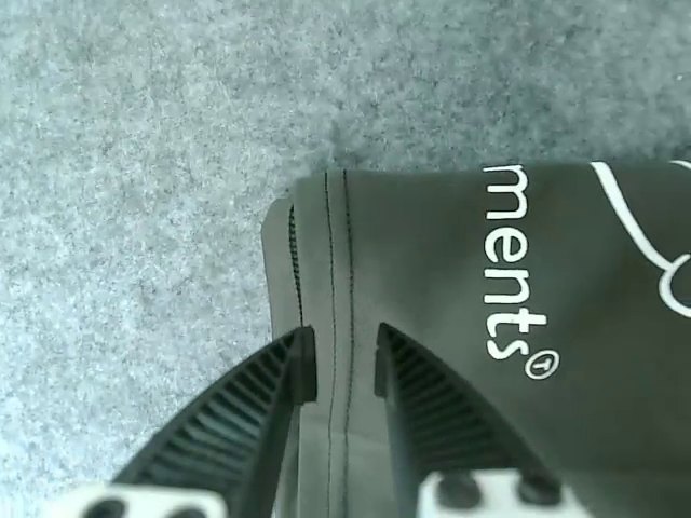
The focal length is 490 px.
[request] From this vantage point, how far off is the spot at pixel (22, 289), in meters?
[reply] Depth: 0.204 m.
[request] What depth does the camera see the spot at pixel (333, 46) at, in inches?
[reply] That's 6.9 in.
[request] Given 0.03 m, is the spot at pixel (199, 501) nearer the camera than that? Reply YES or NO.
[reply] NO
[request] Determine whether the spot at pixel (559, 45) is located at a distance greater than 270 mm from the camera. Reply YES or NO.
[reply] NO
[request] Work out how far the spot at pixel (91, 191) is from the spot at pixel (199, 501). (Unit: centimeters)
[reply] Looks like 15.7 cm.
